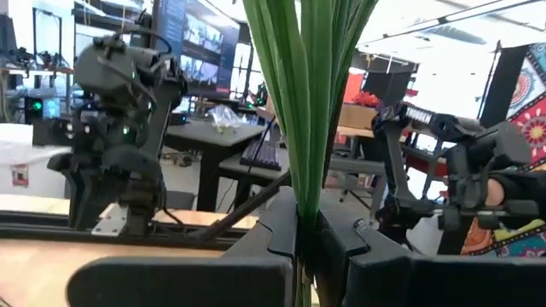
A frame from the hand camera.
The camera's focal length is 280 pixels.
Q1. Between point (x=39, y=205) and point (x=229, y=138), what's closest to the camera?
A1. Point (x=39, y=205).

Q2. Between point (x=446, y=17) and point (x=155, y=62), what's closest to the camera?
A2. Point (x=155, y=62).

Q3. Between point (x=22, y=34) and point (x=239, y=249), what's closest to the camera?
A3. Point (x=239, y=249).

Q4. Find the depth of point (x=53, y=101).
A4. Around 4.019 m.

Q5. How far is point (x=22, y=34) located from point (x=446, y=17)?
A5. Around 5.806 m.

